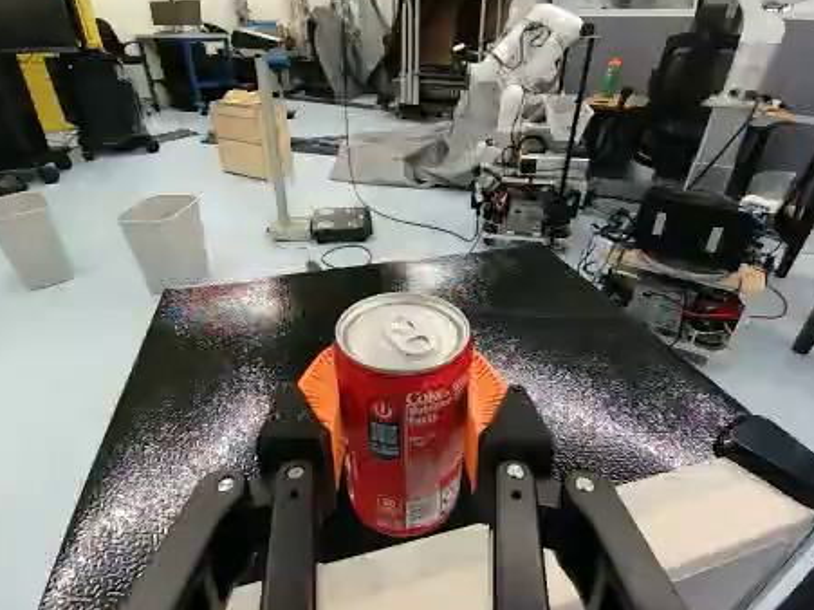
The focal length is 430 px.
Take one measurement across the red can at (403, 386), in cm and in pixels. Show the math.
Actual span ~ 11.4 cm
Opposite edges: (403, 293), (403, 535)
Span in the image = 535 - 293 = 242 px
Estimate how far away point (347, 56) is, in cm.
731.5
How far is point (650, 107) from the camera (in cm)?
227.4
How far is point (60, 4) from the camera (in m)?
2.62
